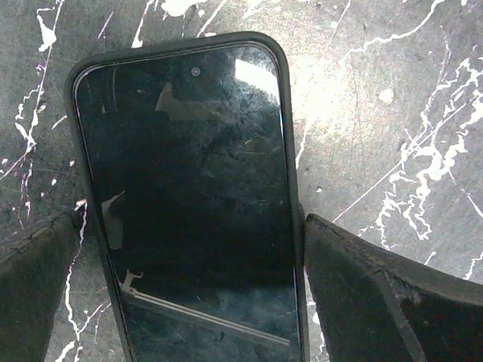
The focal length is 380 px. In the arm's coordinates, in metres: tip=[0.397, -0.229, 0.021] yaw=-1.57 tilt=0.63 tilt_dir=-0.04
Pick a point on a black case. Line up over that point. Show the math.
Black case: at (204, 43)
Where the gripper would land: (185, 222)
Gap right in the image ≈ 0.006 m
Gap up in the image ≈ 0.066 m
Image right, in the arm's axes = (cos(yaw), sin(yaw)) = (cos(-1.57), sin(-1.57)) = (0.001, -1.000)
Image up, in the arm's axes = (-sin(yaw), cos(yaw)) = (1.000, 0.001)
Move = gap right * image right + gap up * image up = 0.006 * (0.001, -1.000) + 0.066 * (1.000, 0.001) = (0.066, -0.006) m
Target = tip + move = (0.397, -0.229) + (0.066, -0.006) = (0.463, -0.235) m
Distance to move = sqrt(0.066^2 + (-0.006)^2) = 0.066 m
Already lined up (within 0.02 m)? 0.066 >= 0.02, so no
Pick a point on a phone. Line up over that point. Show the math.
Phone: at (181, 112)
Where the gripper would land: (185, 222)
Gap right in the image ≈ -0.002 m
Gap up in the image ≈ 0.043 m
Image right, in the arm's axes = (cos(yaw), sin(yaw)) = (cos(-1.57), sin(-1.57)) = (0.001, -1.000)
Image up, in the arm's axes = (-sin(yaw), cos(yaw)) = (1.000, 0.001)
Move = gap right * image right + gap up * image up = -0.002 * (0.001, -1.000) + 0.043 * (1.000, 0.001) = (0.043, 0.002) m
Target = tip + move = (0.397, -0.229) + (0.043, 0.002) = (0.440, -0.227) m
Distance to move = sqrt(0.043^2 + 0.002^2) = 0.043 m
Already lined up (within 0.02 m)? 0.043 >= 0.02, so no
